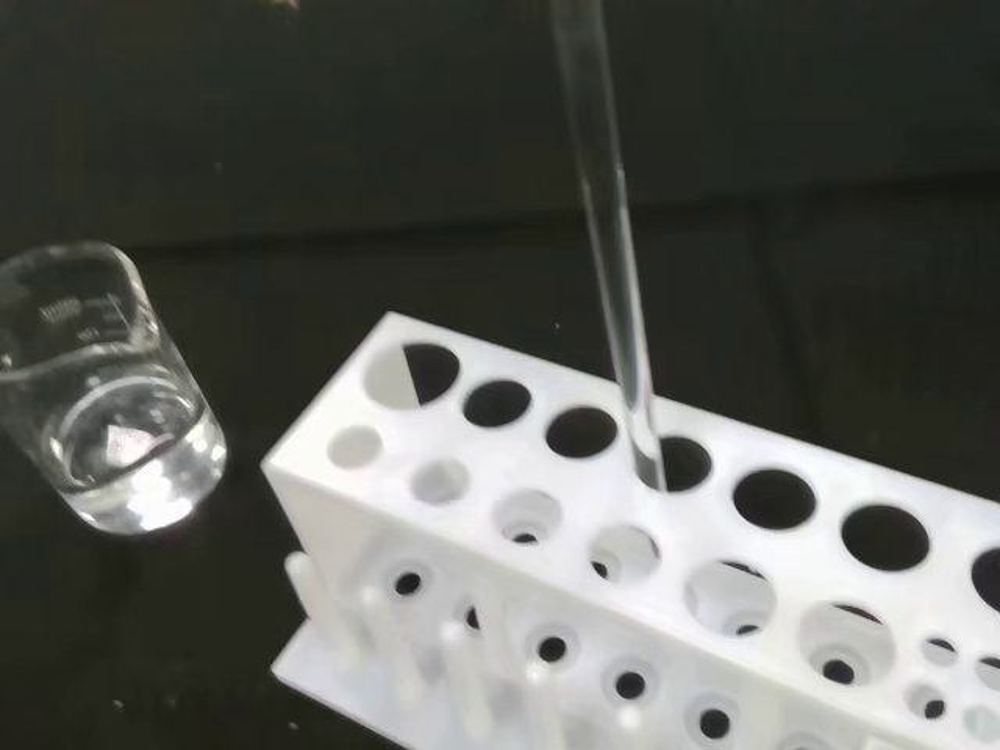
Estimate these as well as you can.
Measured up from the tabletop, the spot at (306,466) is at 9 centimetres.
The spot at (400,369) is 8 centimetres above the tabletop.
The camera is 31 centimetres above the tabletop.
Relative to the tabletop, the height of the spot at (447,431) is 9 centimetres.
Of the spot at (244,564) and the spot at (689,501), the spot at (689,501) is higher.
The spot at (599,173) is 19 centimetres above the tabletop.
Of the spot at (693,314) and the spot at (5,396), the spot at (693,314) is lower.
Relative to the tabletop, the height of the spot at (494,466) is 9 centimetres.
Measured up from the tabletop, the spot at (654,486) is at 9 centimetres.
